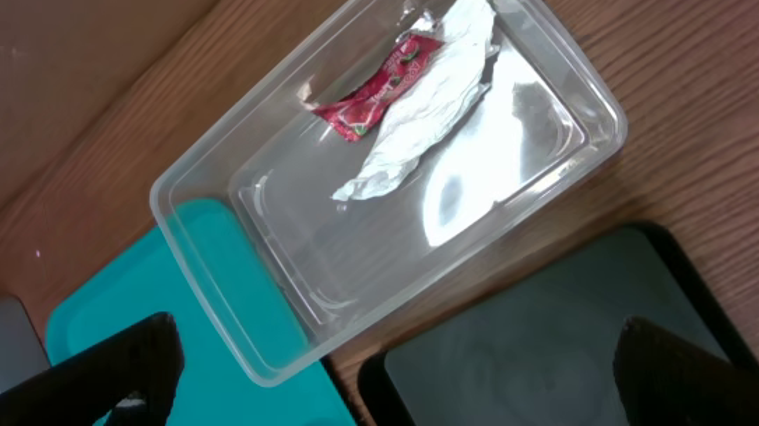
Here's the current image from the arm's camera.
In the gripper's forward direction, the gap from the tips to the red wrapper measures 30.1 cm.
Aligning the TCP with the red wrapper requires a shift to the left.
